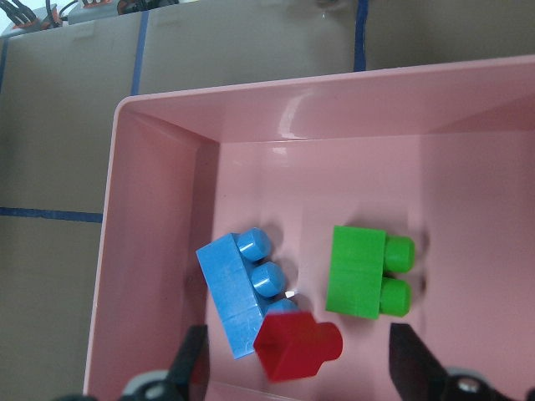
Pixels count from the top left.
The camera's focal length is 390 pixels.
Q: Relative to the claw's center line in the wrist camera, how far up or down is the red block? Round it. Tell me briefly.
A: Shift 4 cm down to line up.
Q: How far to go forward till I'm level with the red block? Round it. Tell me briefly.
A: 8 cm along the approach axis.
